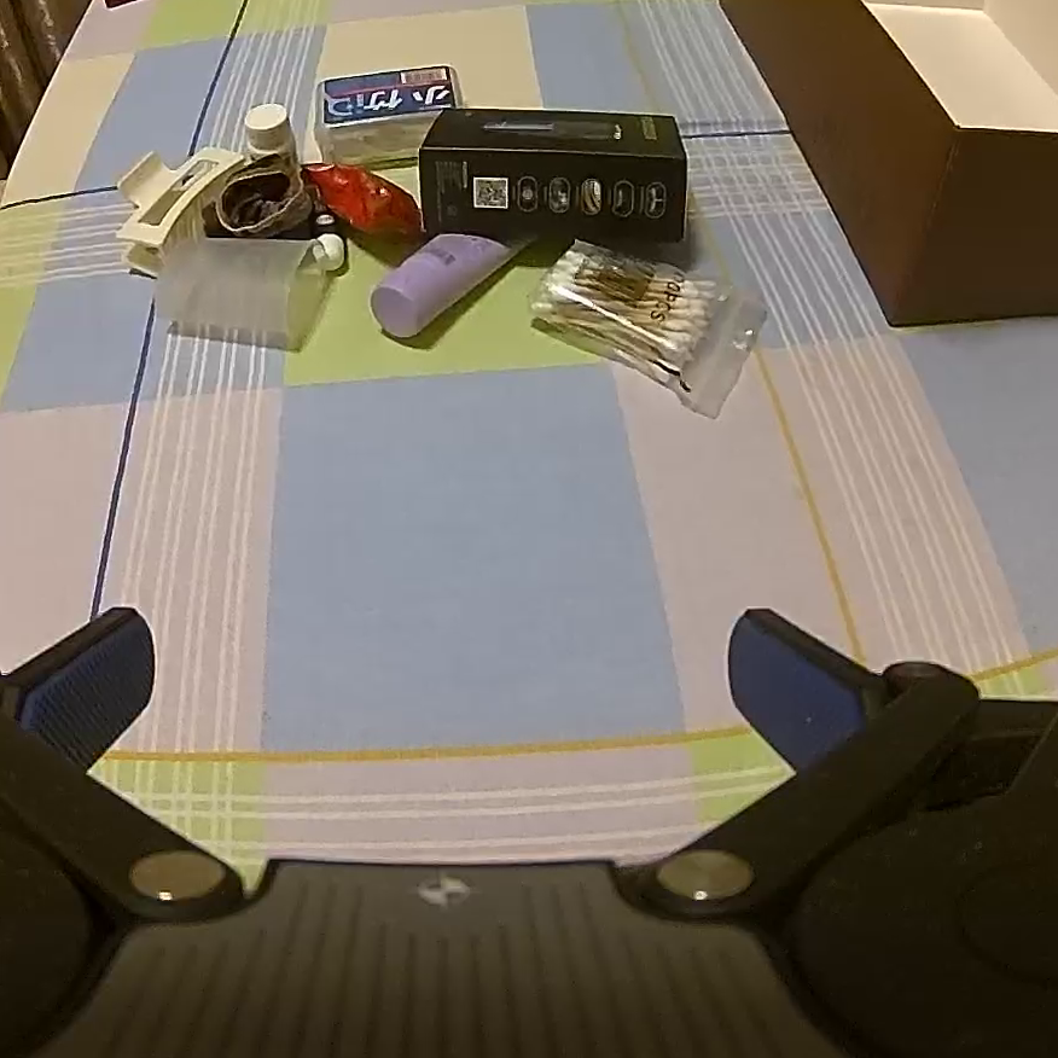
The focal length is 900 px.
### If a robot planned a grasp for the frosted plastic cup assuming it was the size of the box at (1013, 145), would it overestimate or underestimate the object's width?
Overestimate

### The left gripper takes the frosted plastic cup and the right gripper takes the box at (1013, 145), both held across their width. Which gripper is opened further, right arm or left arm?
Right arm

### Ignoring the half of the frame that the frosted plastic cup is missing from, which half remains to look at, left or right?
Left

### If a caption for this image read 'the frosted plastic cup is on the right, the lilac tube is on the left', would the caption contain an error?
Yes

